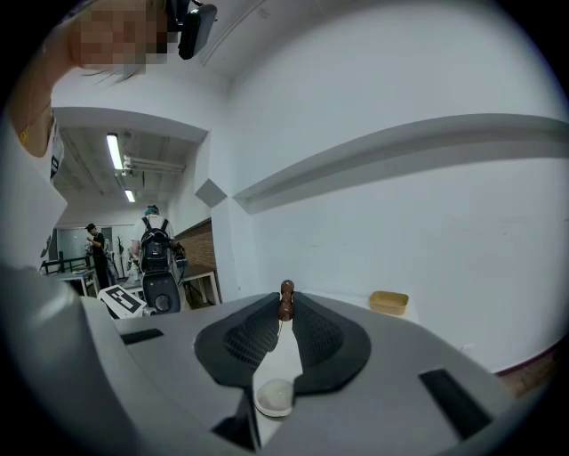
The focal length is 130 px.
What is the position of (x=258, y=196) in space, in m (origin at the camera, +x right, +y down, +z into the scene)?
(-0.253, -0.265, 1.127)

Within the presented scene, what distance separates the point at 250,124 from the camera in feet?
3.104

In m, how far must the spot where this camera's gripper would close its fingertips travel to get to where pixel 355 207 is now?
0.677

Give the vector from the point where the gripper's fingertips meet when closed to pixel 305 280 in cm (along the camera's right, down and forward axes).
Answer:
(12.4, 29.7, 74.4)

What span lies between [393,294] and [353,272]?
0.231m

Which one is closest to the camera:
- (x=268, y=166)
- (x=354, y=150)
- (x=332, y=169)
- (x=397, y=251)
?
(x=397, y=251)

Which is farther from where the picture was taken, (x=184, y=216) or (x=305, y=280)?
(x=184, y=216)

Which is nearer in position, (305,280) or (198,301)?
(305,280)

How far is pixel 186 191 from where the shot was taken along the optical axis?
2.404 m

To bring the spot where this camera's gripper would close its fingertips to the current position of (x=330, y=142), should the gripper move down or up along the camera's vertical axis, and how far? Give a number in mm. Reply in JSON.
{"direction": "up", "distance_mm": 468}

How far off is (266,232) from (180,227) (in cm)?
291.3

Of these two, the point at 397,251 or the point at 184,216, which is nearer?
the point at 397,251

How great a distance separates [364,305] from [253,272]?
0.901 metres

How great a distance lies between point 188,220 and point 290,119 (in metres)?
2.492

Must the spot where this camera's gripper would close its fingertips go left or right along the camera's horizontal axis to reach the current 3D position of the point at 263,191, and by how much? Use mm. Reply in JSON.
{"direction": "left", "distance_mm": 192}

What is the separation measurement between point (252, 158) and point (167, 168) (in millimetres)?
3396

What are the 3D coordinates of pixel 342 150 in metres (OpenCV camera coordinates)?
(0.283, -0.392, 0.611)

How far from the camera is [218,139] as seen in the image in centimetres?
106.6

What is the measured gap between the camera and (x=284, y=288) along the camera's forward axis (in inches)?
4.43

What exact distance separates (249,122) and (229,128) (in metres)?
0.375

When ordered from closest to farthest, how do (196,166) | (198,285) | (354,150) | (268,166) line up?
(354,150), (268,166), (196,166), (198,285)

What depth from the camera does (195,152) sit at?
7.065 ft

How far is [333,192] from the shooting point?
0.729 metres

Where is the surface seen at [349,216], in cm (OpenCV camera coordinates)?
(33.1, -5.5, 67.8)

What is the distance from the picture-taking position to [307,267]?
2.760 ft

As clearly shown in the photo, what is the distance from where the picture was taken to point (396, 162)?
0.520 meters

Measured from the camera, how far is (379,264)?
58.3 cm
